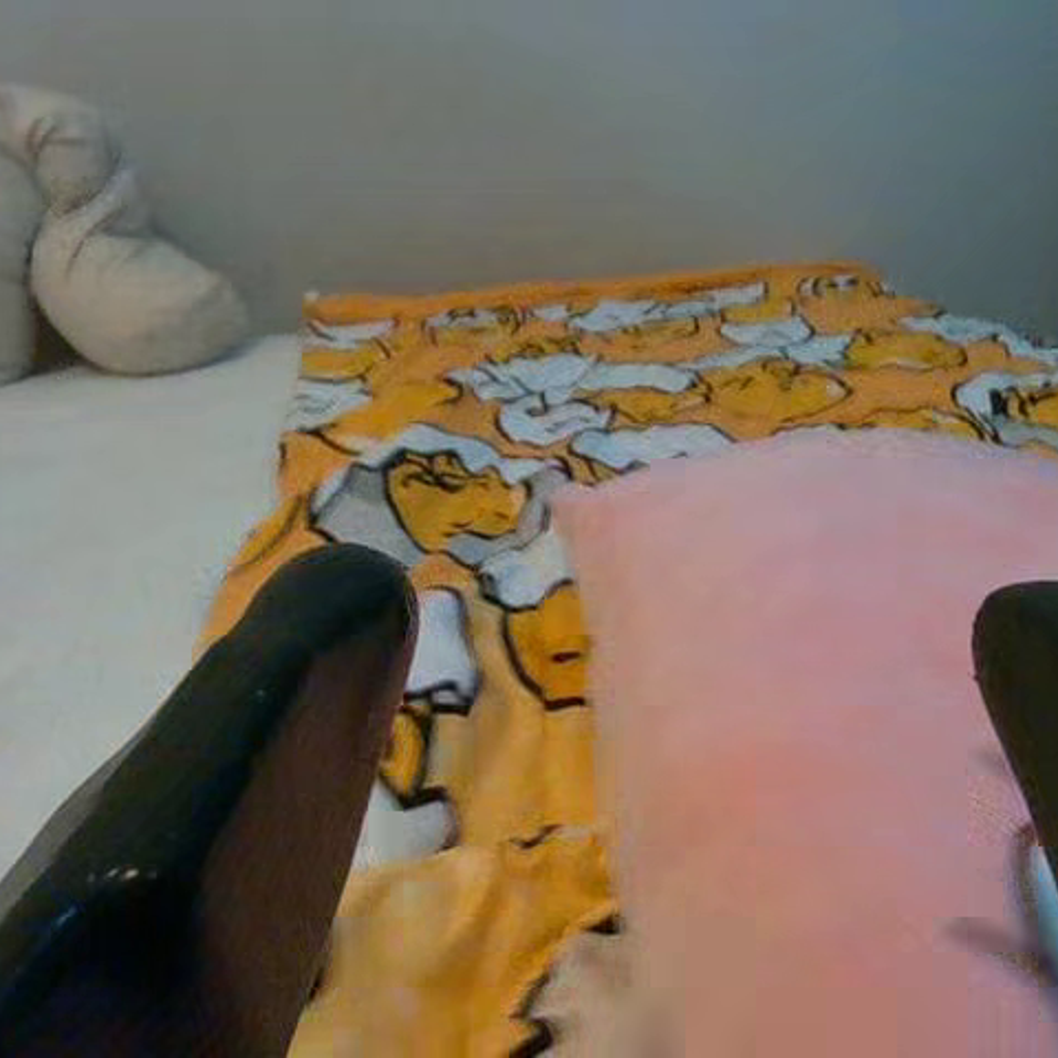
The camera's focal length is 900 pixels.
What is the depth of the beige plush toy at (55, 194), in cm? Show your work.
True size: about 27.2 cm
Endpoints: (42, 90), (76, 348)
Size in the image = sqrt((76 - 42)^2 + (348 - 90)^2) = 260 px
Distance = focal length * true size / size in the image = 900 * 27.2 / 260 = 94.2 cm
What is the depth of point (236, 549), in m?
0.61
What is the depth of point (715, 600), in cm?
26.4
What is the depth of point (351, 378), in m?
0.92
